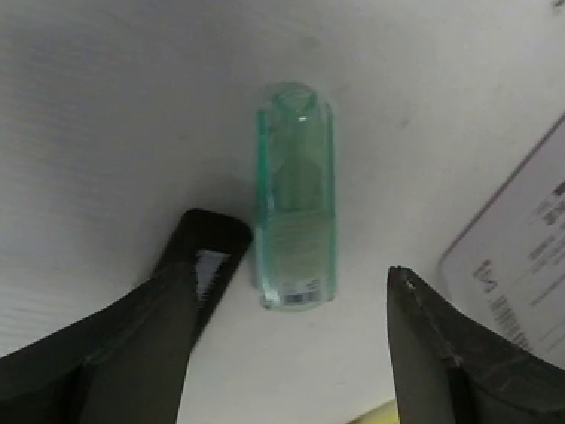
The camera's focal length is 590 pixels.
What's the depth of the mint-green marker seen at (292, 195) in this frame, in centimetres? 17.3 cm.
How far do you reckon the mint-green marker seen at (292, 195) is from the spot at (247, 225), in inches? 1.0 in.
